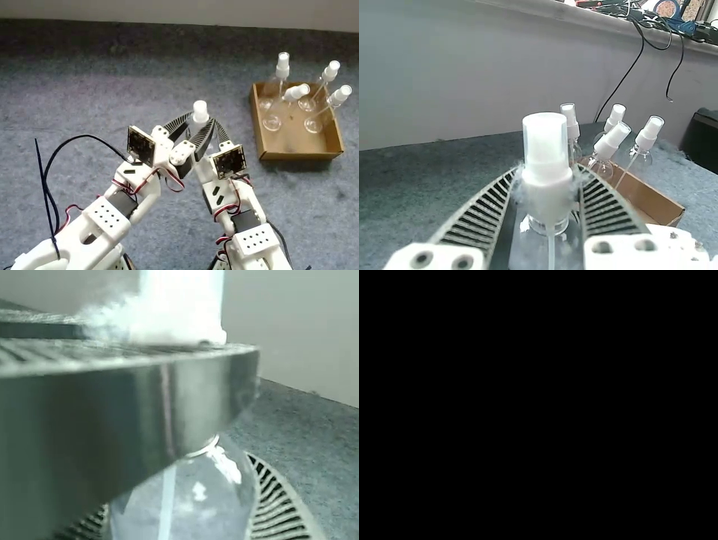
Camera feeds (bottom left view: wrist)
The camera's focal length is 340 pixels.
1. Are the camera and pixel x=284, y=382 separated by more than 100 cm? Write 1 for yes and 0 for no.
0
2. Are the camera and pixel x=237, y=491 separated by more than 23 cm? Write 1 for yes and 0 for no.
0
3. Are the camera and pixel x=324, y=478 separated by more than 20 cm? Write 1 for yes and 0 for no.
1
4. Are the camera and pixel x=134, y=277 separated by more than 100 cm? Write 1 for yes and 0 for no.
0
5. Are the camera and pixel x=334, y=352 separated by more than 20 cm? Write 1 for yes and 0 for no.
1
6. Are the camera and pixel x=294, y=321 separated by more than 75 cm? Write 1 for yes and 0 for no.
0
